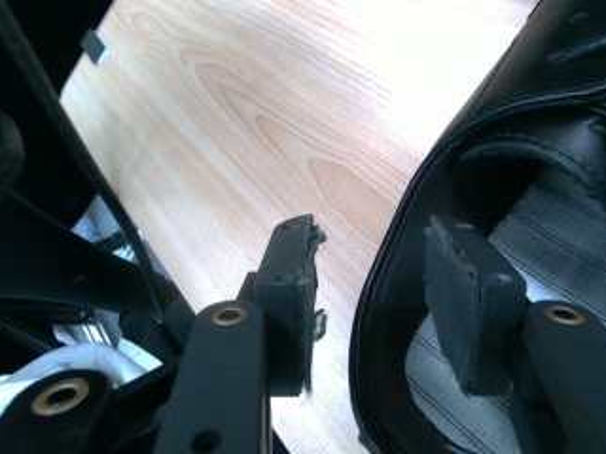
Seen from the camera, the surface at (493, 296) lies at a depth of 2.8 in.
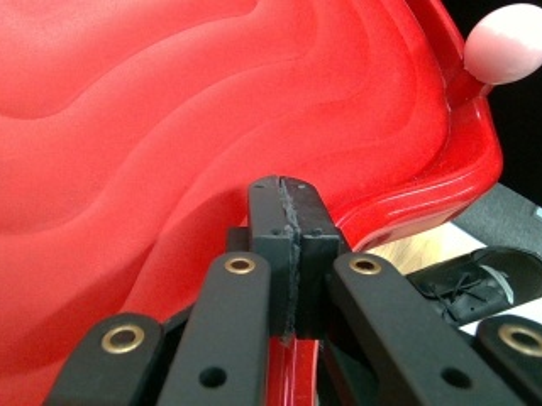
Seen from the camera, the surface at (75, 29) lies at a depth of 3.7 in.
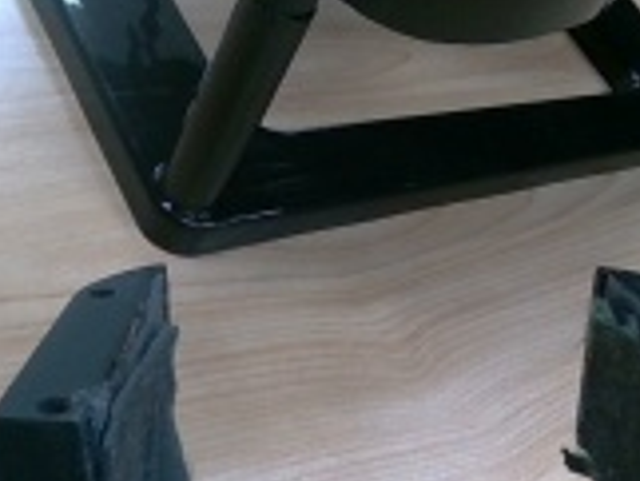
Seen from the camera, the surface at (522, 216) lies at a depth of 11.7 in.
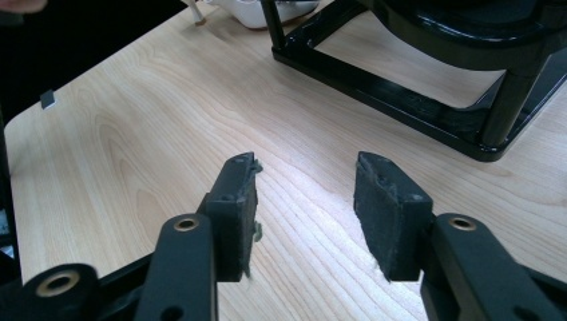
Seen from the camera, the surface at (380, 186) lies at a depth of 3.3 in.
